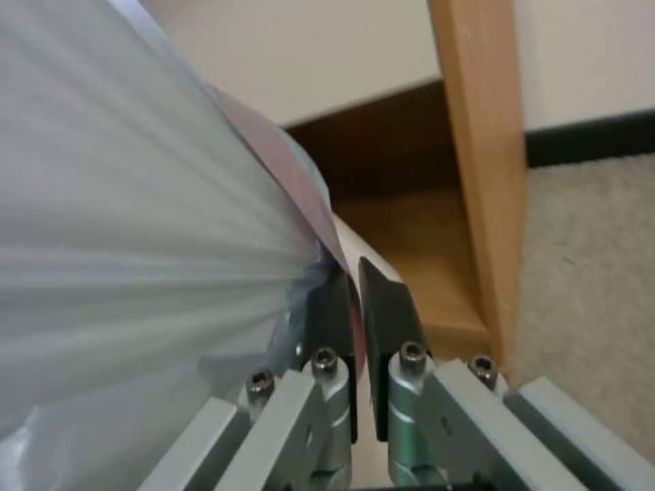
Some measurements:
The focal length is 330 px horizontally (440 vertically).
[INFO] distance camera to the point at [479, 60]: 0.33 m.
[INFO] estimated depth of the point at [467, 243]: 0.45 m.
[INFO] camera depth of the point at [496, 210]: 0.37 m.
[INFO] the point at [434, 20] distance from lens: 0.26 m.
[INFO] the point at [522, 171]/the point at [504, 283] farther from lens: The point at [522, 171].
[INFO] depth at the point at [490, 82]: 0.36 m.
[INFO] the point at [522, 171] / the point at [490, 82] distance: 0.19 m.
